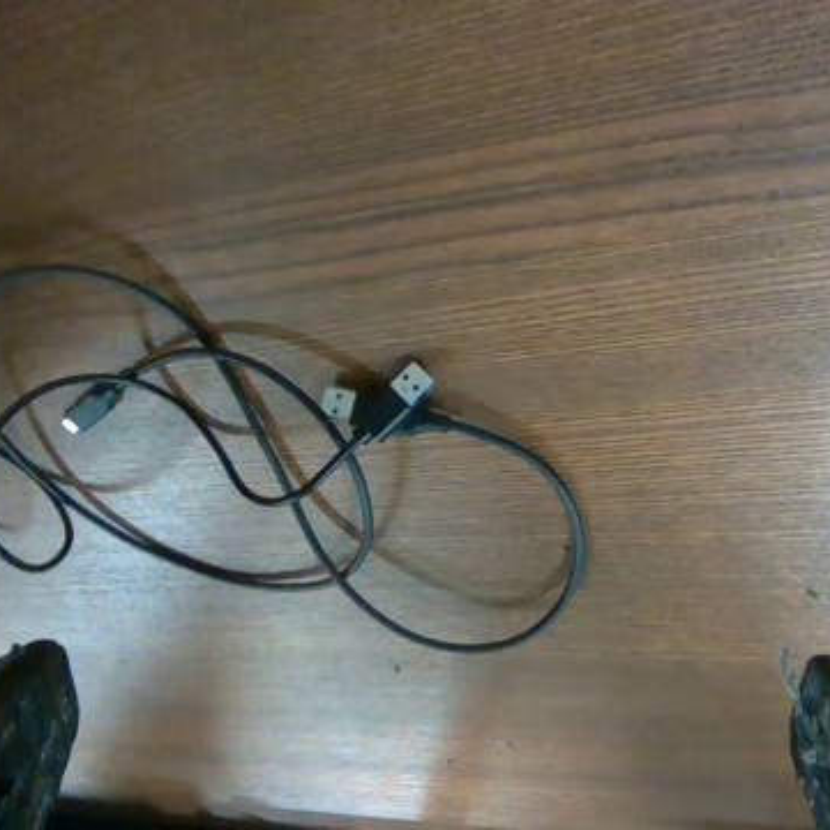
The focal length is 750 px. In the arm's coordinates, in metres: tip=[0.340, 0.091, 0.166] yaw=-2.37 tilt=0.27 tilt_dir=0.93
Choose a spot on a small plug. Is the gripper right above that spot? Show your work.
Small plug: at (102, 395)
Spot straight below the gripper: (584, 286)
Gap right in the picture ≈ -0.199 m
Gap up in the picture ≈ -0.064 m
Picture right, in the arm's axes = (cos(yaw), sin(yaw)) = (cos(-2.37), sin(-2.37)) = (-0.717, -0.697)
Picture up, in the arm's axes = (-sin(yaw), cos(yaw)) = (0.697, -0.717)
Move = gap right × picture right + gap up × picture up = -0.199 × (-0.717, -0.697) + (-0.064) × (0.697, -0.717) = (0.098, 0.185) m
Goal = tip + move = (0.340, 0.091) + (0.098, 0.185) = (0.438, 0.276) m
Length of the move = √(0.098² + 0.185²) = 0.209 m
Lined up (within 0.02 m)? 0.209 ≥ 0.02, so no
